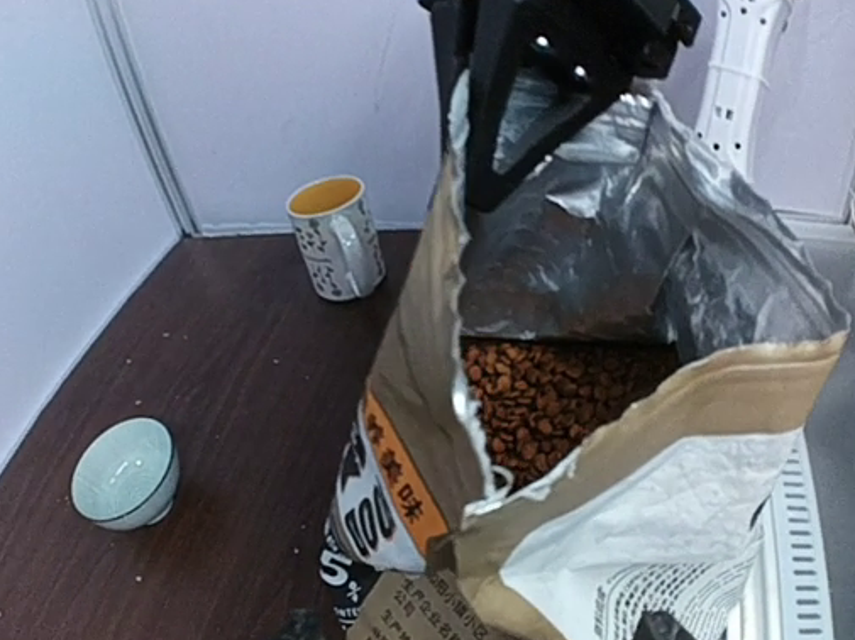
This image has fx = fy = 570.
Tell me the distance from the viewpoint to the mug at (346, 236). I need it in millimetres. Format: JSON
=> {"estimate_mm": 556}
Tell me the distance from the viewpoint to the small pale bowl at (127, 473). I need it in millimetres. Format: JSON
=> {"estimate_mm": 449}
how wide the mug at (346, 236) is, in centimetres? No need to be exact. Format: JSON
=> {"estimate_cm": 8}
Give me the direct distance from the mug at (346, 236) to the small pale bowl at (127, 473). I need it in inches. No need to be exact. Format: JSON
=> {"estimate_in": 12}
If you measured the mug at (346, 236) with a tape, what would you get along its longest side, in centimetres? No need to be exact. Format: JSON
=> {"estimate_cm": 14}
